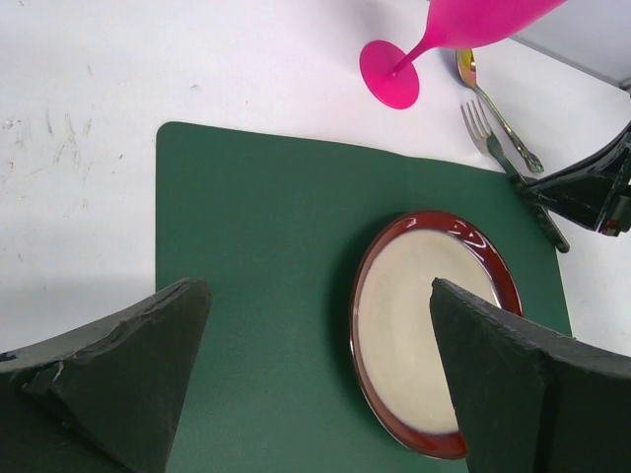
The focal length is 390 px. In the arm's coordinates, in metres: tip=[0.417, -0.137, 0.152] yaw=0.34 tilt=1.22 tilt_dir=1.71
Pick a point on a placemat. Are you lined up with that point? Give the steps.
Placemat: pixel (268, 217)
Where the gripper would land if lowered straight down: (221, 315)
Error right in the image ≈ 0.029 m
Error up in the image ≈ 0.075 m
Image right, in the arm's axes = (cos(yaw), sin(yaw)) = (cos(0.34), sin(0.34)) = (0.943, 0.333)
Image up, in the arm's axes = (-sin(yaw), cos(yaw)) = (-0.333, 0.943)
Move = error right × image right + error up × image up = 0.029 × (0.943, 0.333) + 0.075 × (-0.333, 0.943) = (0.002, 0.080) m
New position = tip + move = (0.417, -0.137) + (0.002, 0.080) = (0.419, -0.057) m
Distance to move = √(0.002² + 0.080²) = 0.080 m
Lined up (within 0.02 m)? 0.080 ≥ 0.02, so no
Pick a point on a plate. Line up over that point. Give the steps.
Plate: pixel (428, 245)
Where the gripper would land if lowered straight down: (221, 315)
Error right in the image ≈ 0.178 m
Error up in the image ≈ 0.072 m
Image right, in the arm's axes = (cos(yaw), sin(yaw)) = (cos(0.34), sin(0.34)) = (0.943, 0.333)
Image up, in the arm's axes = (-sin(yaw), cos(yaw)) = (-0.333, 0.943)
Move = error right × image right + error up × image up = 0.178 × (0.943, 0.333) + 0.072 × (-0.333, 0.943) = (0.144, 0.127) m
New position = tip + move = (0.417, -0.137) + (0.144, 0.127) = (0.561, -0.010) m
Distance to move = √(0.144² + 0.127²) = 0.192 m
Already lined up (within 0.02 m)? 0.192 ≥ 0.02, so no
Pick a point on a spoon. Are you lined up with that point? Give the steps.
Spoon: pixel (465, 58)
Where the gripper would land if lowered straight down: (221, 315)
Error right in the image ≈ 0.245 m
Error up in the image ≈ 0.299 m
Image right, in the arm's axes = (cos(yaw), sin(yaw)) = (cos(0.34), sin(0.34)) = (0.943, 0.333)
Image up, in the arm's axes = (-sin(yaw), cos(yaw)) = (-0.333, 0.943)
Move = error right × image right + error up × image up = 0.245 × (0.943, 0.333) + 0.299 × (-0.333, 0.943) = (0.131, 0.364) m
New position = tip + move = (0.417, -0.137) + (0.131, 0.364) = (0.548, 0.227) m
Distance to move = √(0.131² + 0.364²) = 0.387 m
Lined up (within 0.02 m)? 0.387 ≥ 0.02, so no
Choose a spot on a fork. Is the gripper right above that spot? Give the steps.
Fork: pixel (478, 127)
Where the gripper would land if lowered straight down: (221, 315)
Error right in the image ≈ 0.275 m
Error up in the image ≈ 0.228 m
Image right, in the arm's axes = (cos(yaw), sin(yaw)) = (cos(0.34), sin(0.34)) = (0.943, 0.333)
Image up, in the arm's axes = (-sin(yaw), cos(yaw)) = (-0.333, 0.943)
Move = error right × image right + error up × image up = 0.275 × (0.943, 0.333) + 0.228 × (-0.333, 0.943) = (0.183, 0.307) m
New position = tip + move = (0.417, -0.137) + (0.183, 0.307) = (0.600, 0.170) m
Distance to move = √(0.183² + 0.307²) = 0.357 m
Lined up (within 0.02 m)? 0.357 ≥ 0.02, so no
